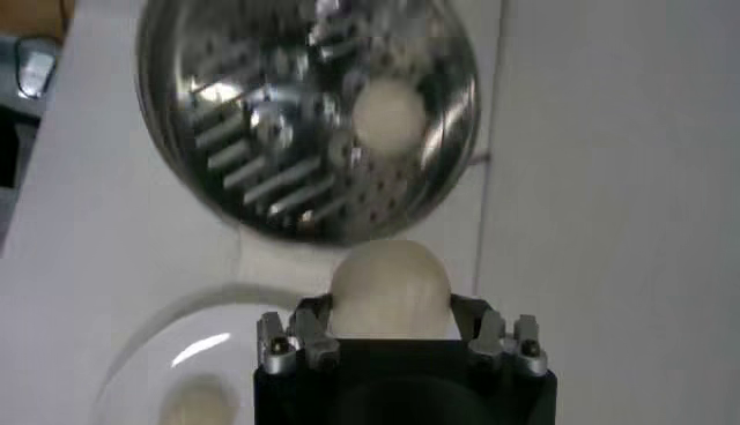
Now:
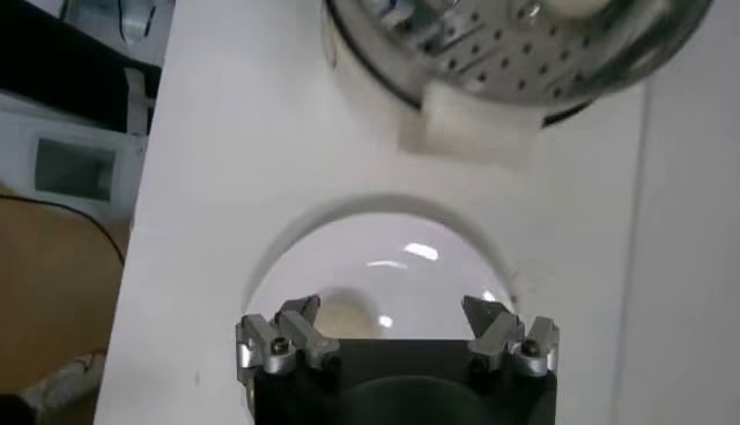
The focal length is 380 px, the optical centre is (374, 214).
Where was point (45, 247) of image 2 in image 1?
out of view
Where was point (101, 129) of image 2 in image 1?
out of view
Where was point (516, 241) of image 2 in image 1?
hidden
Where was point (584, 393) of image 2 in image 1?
out of view
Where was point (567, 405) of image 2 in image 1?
out of view
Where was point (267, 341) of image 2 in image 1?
on the gripper
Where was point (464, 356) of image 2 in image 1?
on the gripper
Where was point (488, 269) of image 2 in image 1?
hidden
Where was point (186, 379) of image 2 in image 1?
out of view
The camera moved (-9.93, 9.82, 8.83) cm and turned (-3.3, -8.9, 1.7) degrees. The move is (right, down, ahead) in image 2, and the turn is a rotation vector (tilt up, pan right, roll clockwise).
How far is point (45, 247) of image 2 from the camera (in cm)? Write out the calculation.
Same point in image 1: out of view, so can't triangulate
Depth by eye ≈ 93.1 cm
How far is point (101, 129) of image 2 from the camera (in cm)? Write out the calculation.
Same point in image 1: out of view, so can't triangulate
Depth by eye ≈ 88.5 cm
